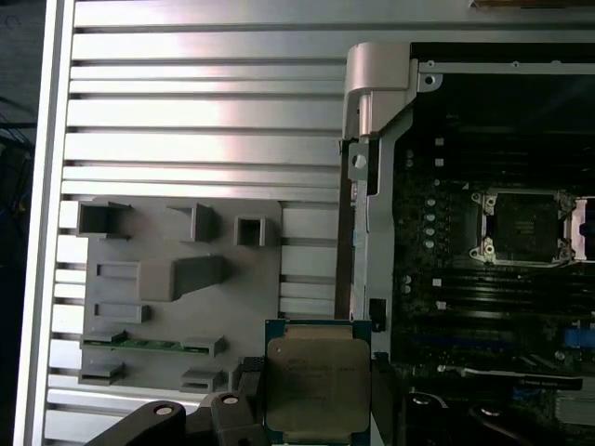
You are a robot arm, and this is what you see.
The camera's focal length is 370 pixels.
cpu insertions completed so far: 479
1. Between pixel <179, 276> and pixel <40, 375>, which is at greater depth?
Pixel <40, 375>
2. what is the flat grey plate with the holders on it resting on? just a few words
the ridged metal table
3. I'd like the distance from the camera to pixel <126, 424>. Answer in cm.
9.4 cm
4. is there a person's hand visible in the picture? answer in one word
no
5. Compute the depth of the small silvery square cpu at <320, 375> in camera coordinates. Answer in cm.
15.0 cm
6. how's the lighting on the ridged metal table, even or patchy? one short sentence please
it's patchy, with bright glare on some of the metal slats and darker bands between them.
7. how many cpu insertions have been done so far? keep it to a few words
479 insertions
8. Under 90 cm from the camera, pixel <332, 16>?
Yep
